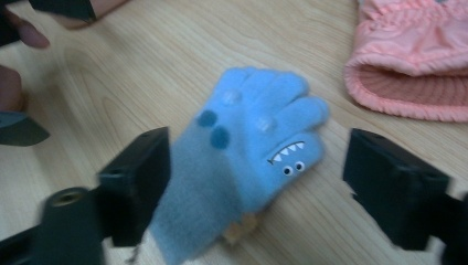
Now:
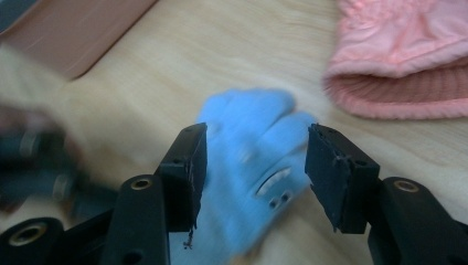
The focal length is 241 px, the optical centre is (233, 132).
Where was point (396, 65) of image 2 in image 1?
[414, 64]
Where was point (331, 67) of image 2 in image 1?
[358, 57]
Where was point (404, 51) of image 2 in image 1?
[423, 53]
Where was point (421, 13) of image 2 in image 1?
[437, 26]
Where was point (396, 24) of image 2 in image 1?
[416, 31]
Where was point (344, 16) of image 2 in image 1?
[368, 18]
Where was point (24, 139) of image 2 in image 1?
moved
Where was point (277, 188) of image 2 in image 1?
[291, 158]
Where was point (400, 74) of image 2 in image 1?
[417, 72]
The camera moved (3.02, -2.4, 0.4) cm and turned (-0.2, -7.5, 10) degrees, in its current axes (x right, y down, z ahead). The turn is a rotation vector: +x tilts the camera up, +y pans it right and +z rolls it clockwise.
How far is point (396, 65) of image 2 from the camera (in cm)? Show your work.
Match in image 1: (414, 64)
Lens distortion: small
With the camera's turn undone = (414, 64) rotated by (0.2, 7.5, -10) degrees = (452, 18)
Disparity in x = 452 - 396 = 56 px
Pixels from centre = 452 - 233 = 219 px
Depth = (focal length * move right - pixels from centre * move ahead) / disparity = (241 * 3.02 - 219 * 0.4) / 56 = (727.82 - 87.6) / 56 = 640.22 / 56 = 11.4 cm
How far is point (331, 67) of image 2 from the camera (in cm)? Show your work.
Match in image 1: (358, 57)
Lens distortion: small
With the camera's turn undone = (358, 57) rotated by (0.2, 7.5, -10) degrees = (384, 25)
Disparity in x = 384 - 331 = 53 px
Pixels from centre = 384 - 233 = 151 px
Depth = (focal length * move right - pixels from centre * move ahead) / disparity = (241 * 3.02 - 151 * 0.4) / 53 = (727.82 - 60.4) / 53 = 667.42 / 53 = 12.6 cm
